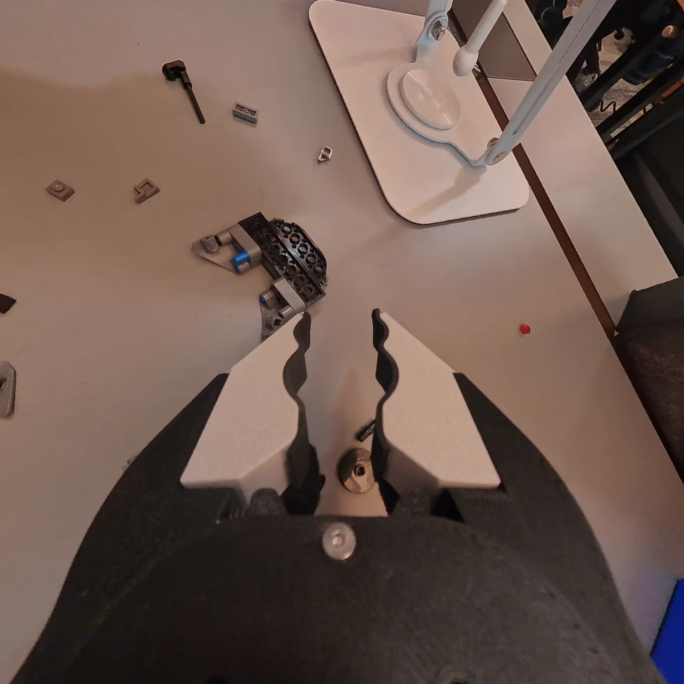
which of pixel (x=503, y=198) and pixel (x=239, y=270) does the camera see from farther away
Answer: pixel (x=503, y=198)
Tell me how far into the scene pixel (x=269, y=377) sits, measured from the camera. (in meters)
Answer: 0.091 m
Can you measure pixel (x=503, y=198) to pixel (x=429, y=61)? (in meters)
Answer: 0.153 m
